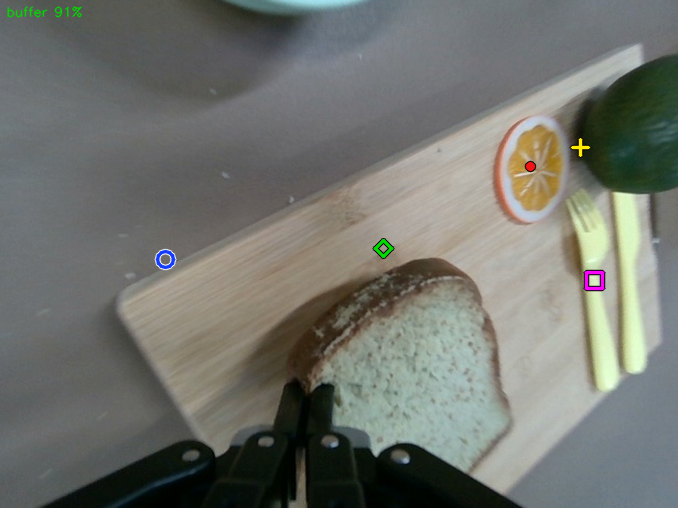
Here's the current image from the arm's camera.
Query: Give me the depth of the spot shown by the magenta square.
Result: It's about 0.278 metres away.
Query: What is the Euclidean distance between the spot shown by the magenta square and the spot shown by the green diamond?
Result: It comes to 0.167 metres.
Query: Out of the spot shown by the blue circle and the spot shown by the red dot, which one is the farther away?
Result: It's the spot shown by the red dot.
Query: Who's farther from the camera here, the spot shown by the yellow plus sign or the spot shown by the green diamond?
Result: The more distant is the spot shown by the yellow plus sign.
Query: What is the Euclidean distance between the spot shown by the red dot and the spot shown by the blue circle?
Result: My estimate is 0.192 metres.
